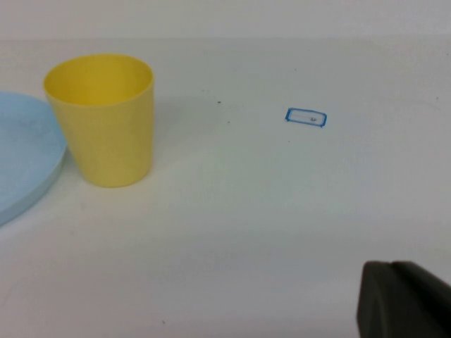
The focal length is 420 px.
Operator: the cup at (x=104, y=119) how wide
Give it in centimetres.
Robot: roughly 7 cm
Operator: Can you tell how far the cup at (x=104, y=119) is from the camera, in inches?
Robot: Roughly 12 in from the viewpoint.
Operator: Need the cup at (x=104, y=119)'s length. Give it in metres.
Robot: Best guess, 0.10 m.
